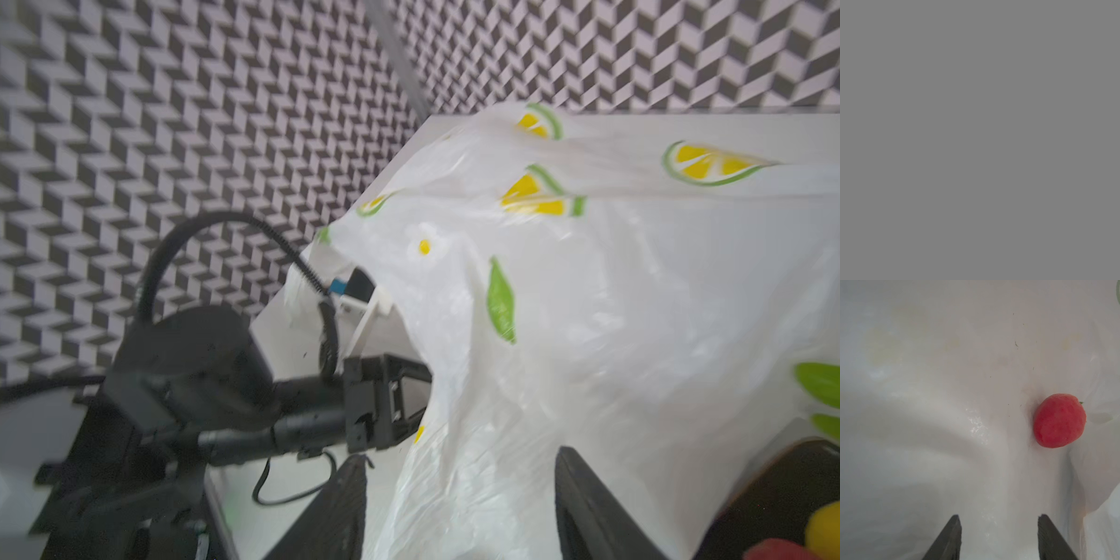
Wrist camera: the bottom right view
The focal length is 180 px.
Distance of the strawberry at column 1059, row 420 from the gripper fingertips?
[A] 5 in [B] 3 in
[A]
